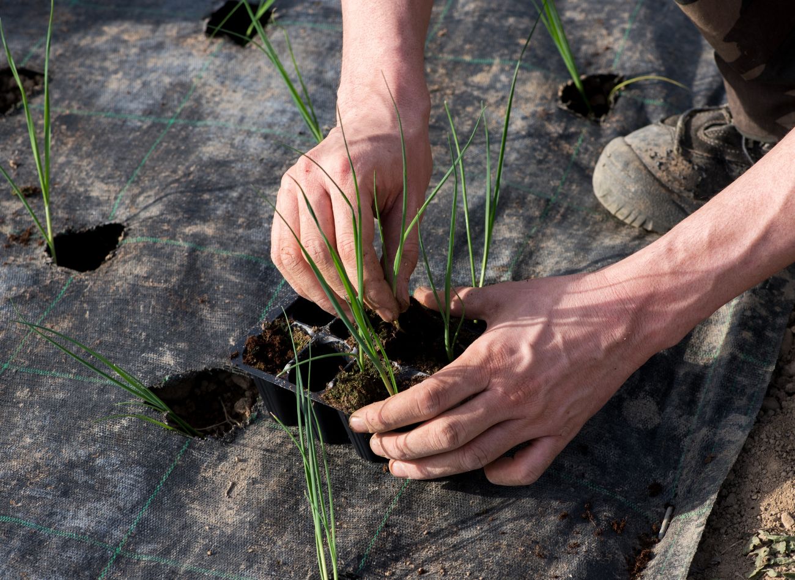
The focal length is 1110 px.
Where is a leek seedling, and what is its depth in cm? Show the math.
Location: (351, 291)
Endpoints: (339, 124), (389, 393)
Size in the image = √((389 − 339)² + (393 − 124)²) = 274 px
Real size ≈ 16.5 cm
Distance = focal length × real size ÷ size in the image = 1110 × 16.5 ÷ 274 = 66.8 cm
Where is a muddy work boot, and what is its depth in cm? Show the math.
Location: (672, 167)
Endpoints: (599, 198), (771, 145)
Size in the image = √((771 − 599)² + (198 − 145)²) = 180 px
Real size ≈ 14.6 cm
Distance = focal length × real size ÷ size in the image = 1110 × 14.6 ÷ 180 = 90.0 cm
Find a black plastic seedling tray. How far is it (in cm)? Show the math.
Location: (318, 374)
Endpoints: (279, 307), (363, 458)
Size in the image = √((363 − 279)² + (458 − 307)²) = 173 px
Real size ≈ 11.5 cm
Distance = focal length × real size ÷ size in the image = 1110 × 11.5 ÷ 173 = 73.8 cm
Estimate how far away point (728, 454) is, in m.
0.716
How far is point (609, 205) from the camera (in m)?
0.893
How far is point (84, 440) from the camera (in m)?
0.755
